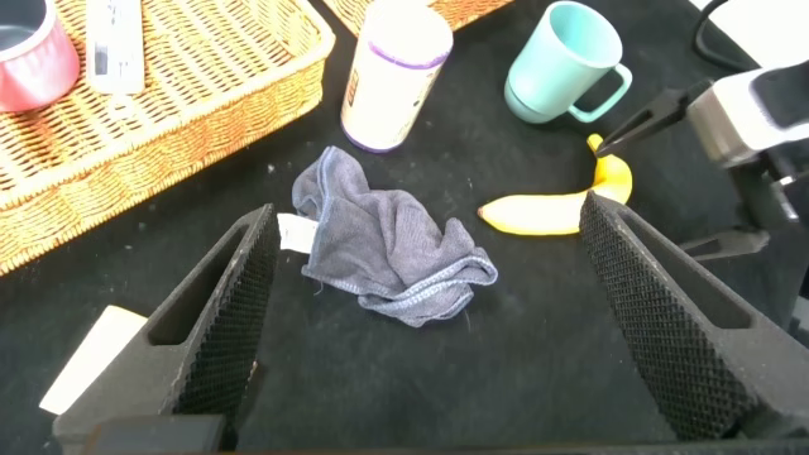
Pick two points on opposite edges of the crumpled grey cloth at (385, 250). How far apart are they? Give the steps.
True size ≈ 15.6 cm
Endpoints: (292, 194), (469, 300)
Size in the image = √((469 - 292)² + (300 - 194)²) = 206 px
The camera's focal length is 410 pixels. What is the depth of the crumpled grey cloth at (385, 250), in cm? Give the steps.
Distance from the camera = focal length × true size / size in the image = 410 × 15.6 / 206 = 31.0 cm
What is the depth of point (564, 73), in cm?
36.3
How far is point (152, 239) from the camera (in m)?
0.288
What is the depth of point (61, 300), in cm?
25.9
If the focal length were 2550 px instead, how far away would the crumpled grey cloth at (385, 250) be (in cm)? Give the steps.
Distance from the camera = focal length × true size / size in the image = 2550 × 15.6 / 206 = 193.1 cm
